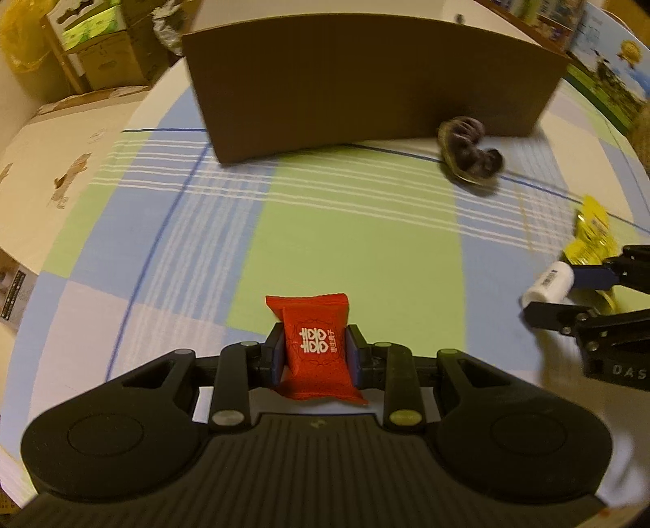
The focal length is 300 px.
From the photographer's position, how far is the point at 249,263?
19.5cm

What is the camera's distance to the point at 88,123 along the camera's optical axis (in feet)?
2.386

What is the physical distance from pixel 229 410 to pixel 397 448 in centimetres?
3.9

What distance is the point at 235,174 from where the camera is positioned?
23.3cm

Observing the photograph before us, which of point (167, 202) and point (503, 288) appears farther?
point (167, 202)

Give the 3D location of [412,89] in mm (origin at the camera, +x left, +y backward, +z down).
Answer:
(-73, -201, -130)

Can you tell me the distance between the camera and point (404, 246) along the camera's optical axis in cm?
20.3

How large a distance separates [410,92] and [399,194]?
0.273 ft

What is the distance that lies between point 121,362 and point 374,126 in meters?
0.259

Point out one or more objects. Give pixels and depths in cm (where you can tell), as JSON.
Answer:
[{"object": "crumpled yellow wrapper", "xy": [591, 236]}, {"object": "red snack packet", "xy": [315, 325], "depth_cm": 14.4}, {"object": "open brown cardboard box", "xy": [366, 85], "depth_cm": 19.3}, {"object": "dark scrunchie", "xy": [471, 150], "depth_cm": 20.8}]

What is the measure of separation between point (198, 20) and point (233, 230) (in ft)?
0.600

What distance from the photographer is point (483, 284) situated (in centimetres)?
18.9

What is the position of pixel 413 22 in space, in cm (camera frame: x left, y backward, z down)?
(-6.2, -14.6, -15.3)

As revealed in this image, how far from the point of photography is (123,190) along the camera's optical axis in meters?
0.226

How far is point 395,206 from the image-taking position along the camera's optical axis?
0.219 meters

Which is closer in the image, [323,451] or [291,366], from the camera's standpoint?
[323,451]

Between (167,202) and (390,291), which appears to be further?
(167,202)

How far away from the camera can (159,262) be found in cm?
19.4
